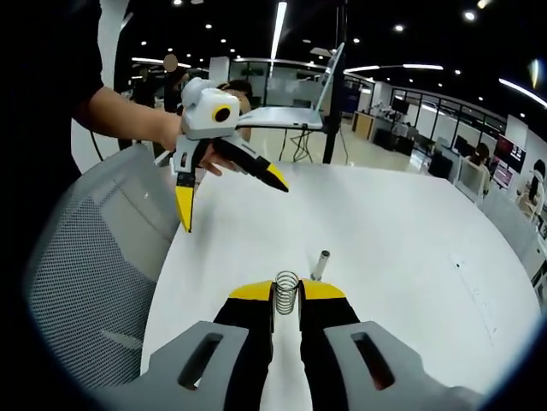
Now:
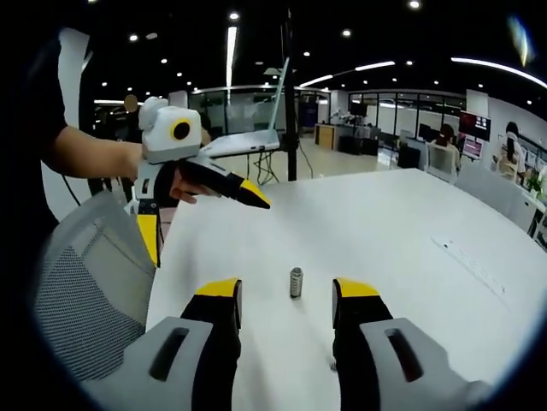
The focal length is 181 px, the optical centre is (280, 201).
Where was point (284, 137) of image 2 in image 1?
[326, 119]
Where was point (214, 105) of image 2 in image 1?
[256, 75]
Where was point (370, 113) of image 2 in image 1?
[411, 112]
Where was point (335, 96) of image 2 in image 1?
[379, 87]
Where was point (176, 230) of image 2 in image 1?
[203, 193]
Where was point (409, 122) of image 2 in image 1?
[448, 130]
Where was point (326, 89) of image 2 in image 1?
[371, 79]
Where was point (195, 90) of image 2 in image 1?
[237, 58]
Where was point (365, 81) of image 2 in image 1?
[411, 80]
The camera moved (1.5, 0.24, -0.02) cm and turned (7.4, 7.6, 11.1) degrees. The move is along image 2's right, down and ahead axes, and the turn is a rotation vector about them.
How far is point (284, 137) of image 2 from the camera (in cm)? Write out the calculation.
In image 1: (326, 119)
Lens distortion: too large to triangulate
Depth ≈ 65.0 cm
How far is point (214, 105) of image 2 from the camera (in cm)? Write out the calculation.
In image 1: (256, 75)
Lens distortion: too large to triangulate
Depth ≈ 499.3 cm
